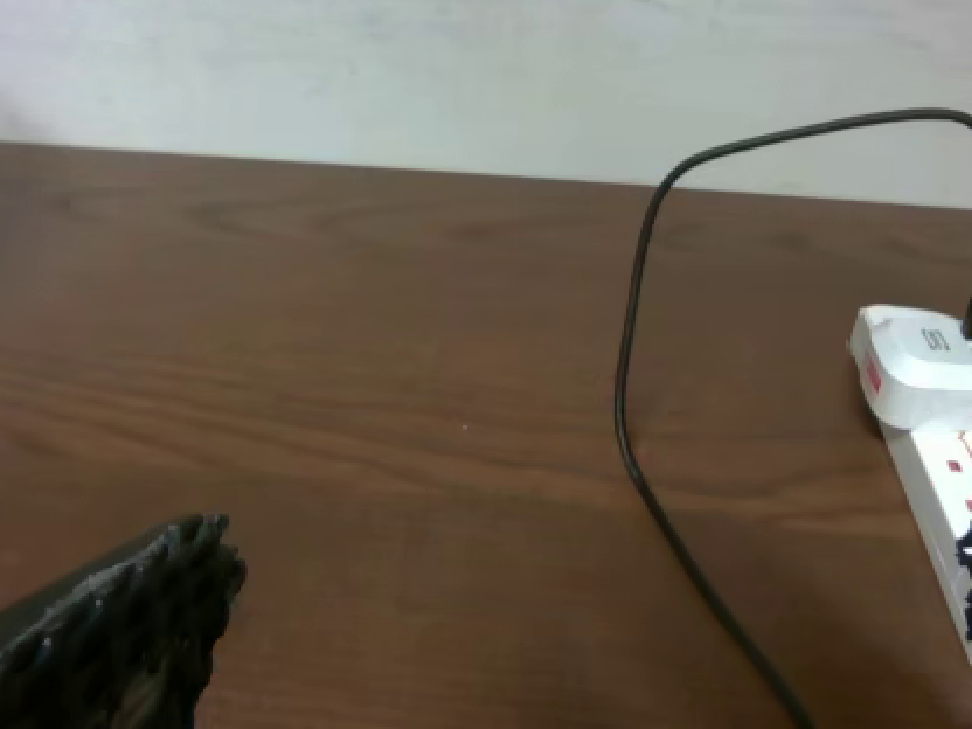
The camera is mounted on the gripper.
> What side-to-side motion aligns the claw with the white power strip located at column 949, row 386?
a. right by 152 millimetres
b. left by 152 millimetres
a
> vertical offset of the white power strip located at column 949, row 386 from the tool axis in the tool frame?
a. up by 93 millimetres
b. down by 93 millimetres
b
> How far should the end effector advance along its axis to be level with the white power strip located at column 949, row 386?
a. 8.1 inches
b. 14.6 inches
a
